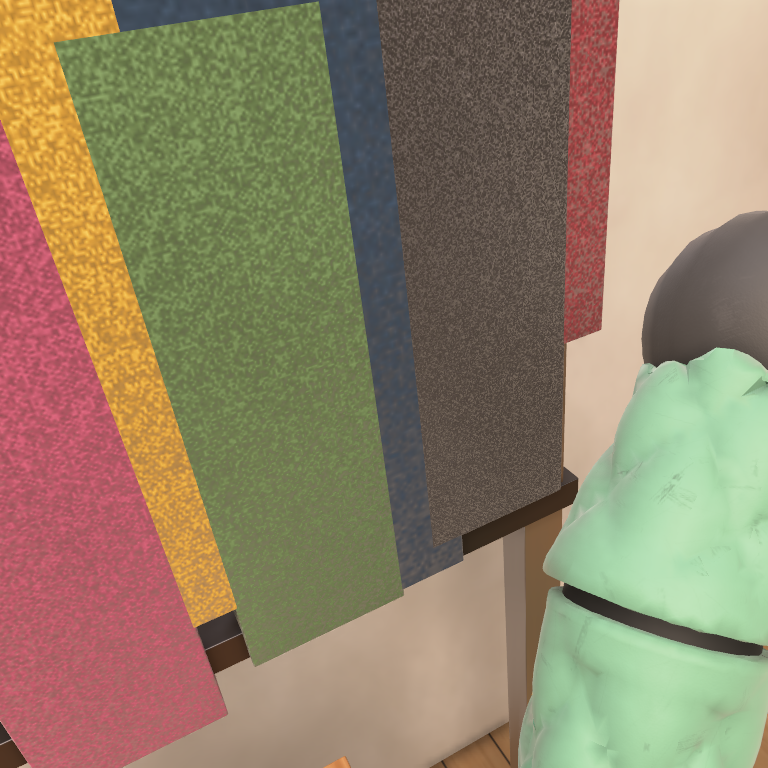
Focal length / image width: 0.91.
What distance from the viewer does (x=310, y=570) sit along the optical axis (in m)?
0.71

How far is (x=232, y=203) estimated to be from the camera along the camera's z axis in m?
0.52

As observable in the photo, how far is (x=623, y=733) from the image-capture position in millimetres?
214

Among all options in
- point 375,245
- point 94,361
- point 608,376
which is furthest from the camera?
point 608,376

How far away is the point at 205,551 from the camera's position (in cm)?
64.5

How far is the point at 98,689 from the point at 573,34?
2.362 feet

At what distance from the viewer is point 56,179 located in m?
0.46

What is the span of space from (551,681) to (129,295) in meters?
0.40

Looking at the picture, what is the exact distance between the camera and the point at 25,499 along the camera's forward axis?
0.55 meters

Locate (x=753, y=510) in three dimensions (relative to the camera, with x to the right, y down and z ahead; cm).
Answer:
(11.5, 3.9, 22.0)

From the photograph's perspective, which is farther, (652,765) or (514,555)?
(514,555)

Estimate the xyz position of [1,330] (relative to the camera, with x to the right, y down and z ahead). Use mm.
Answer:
(-264, -37, 485)

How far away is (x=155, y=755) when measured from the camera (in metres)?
1.20

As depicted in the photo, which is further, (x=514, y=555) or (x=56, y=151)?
(x=514, y=555)

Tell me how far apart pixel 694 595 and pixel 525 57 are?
1.622 feet

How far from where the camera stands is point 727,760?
8.53 inches

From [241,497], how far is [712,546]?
1.579ft

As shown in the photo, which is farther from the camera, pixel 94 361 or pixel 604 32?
pixel 604 32

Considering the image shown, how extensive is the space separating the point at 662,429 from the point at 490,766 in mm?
1618

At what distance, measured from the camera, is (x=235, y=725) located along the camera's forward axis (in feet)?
4.14

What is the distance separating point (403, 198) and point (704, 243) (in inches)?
13.73

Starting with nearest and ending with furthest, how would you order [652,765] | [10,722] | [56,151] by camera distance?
[652,765], [56,151], [10,722]

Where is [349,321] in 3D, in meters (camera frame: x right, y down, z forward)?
(-0.030, -0.054, 0.609)
